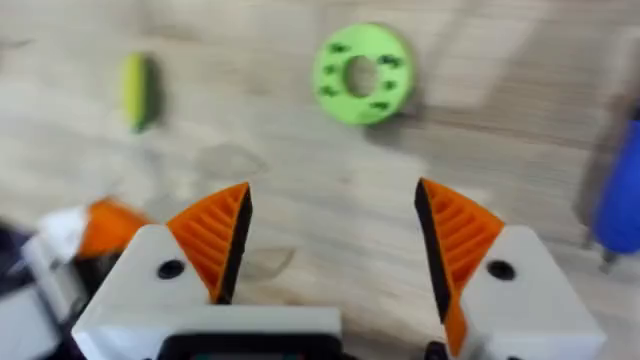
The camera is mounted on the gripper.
Q: Who is nearer to the camera, the vegetable near 136,91 or the screwdriver near 620,190?
A: Of the two, the vegetable near 136,91 and the screwdriver near 620,190, the one nearest the camera is the screwdriver.
Q: what length is the vegetable near 136,91
Roughly is fine.
A: From one end to the other, the vegetable near 136,91 is roughly 9cm.
Q: how far the vegetable near 136,91 from the screwdriver near 620,190
Roughly is fine.
A: The vector from the vegetable near 136,91 to the screwdriver near 620,190 has a length of 47cm.
